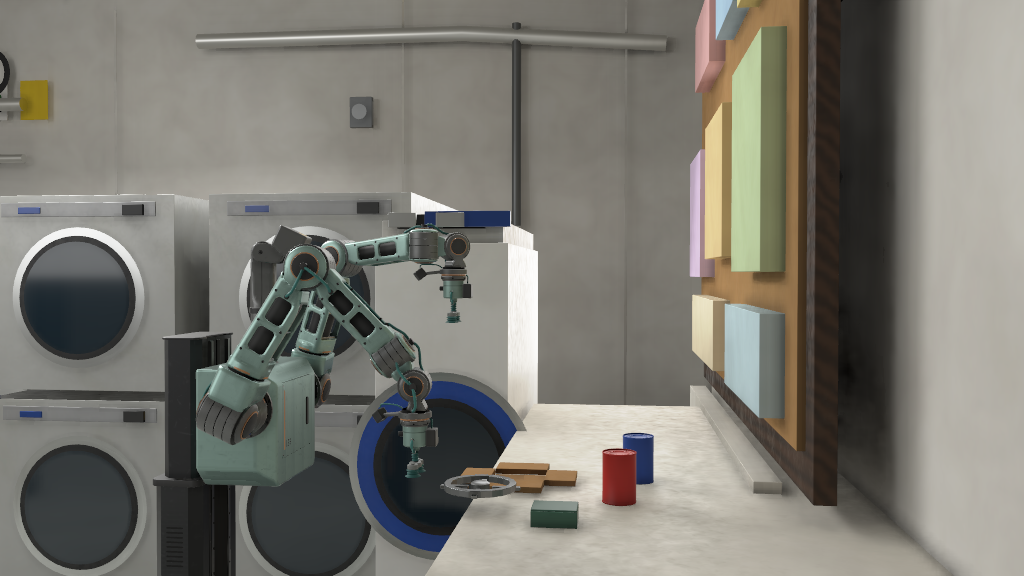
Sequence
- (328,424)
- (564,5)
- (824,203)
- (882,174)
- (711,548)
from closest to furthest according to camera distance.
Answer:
(711,548), (824,203), (882,174), (328,424), (564,5)

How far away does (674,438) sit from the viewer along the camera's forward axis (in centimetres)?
294.4

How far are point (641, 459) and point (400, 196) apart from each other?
5.580ft

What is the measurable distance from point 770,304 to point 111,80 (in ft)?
17.507

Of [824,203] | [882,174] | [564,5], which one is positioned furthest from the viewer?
[564,5]

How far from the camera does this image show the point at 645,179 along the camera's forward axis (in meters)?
5.723

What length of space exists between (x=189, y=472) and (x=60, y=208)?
2.169 meters

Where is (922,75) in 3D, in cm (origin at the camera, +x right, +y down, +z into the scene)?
(82.3, -42.6, 178.7)

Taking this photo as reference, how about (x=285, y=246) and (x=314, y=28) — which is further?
(x=314, y=28)

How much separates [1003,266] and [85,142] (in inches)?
240.83

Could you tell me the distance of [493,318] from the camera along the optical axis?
308.5 cm

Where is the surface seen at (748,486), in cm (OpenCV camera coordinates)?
(60.5, 50.8, 228.2)

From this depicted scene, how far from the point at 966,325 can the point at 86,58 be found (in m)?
6.144

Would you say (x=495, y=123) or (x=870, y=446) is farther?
(x=495, y=123)

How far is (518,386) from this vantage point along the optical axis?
3.422 m

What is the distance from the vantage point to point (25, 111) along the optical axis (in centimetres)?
615.2

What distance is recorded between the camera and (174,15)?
6073mm

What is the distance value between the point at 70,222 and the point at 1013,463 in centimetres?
357.8

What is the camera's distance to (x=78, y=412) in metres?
3.746

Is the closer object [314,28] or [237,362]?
[237,362]

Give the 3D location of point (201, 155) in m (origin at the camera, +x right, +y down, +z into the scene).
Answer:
(-2.113, -0.902, 6.067)

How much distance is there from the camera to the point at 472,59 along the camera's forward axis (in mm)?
5841

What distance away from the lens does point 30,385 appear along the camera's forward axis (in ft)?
12.384
